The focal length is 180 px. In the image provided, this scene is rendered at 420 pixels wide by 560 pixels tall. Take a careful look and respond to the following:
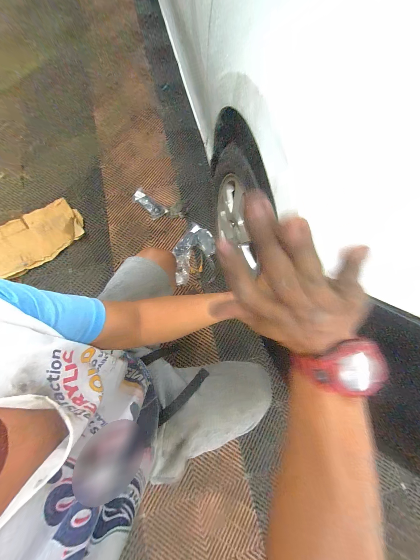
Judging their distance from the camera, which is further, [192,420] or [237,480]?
[237,480]

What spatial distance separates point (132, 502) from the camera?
212 millimetres

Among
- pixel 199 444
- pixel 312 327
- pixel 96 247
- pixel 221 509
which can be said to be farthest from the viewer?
pixel 96 247

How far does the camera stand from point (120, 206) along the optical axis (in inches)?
38.87

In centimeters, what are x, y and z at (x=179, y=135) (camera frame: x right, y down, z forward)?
(-16.8, -80.7, 102.5)

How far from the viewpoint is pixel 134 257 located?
545 mm

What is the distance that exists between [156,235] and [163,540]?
117.4cm

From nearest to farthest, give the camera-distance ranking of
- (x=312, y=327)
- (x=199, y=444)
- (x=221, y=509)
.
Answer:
(x=312, y=327)
(x=199, y=444)
(x=221, y=509)

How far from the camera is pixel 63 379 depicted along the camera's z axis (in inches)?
9.15

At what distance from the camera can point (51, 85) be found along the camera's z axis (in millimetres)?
947

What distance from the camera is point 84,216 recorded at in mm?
950

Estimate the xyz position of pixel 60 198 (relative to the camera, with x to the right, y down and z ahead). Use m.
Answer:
(-0.786, -0.431, 0.964)

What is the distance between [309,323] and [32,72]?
170.9cm

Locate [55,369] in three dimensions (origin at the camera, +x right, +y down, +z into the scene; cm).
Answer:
(-18.7, 10.8, 22.2)

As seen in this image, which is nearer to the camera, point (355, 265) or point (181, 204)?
point (355, 265)

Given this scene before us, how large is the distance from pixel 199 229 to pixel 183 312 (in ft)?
2.194

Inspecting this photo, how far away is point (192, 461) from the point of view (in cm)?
71.9

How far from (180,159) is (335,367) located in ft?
4.012

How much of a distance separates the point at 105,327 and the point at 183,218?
795mm

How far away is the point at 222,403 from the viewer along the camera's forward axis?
18.02 inches

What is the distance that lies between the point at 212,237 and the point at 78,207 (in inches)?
28.98

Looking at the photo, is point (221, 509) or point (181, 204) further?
point (181, 204)

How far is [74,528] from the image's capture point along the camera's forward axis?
15.6cm
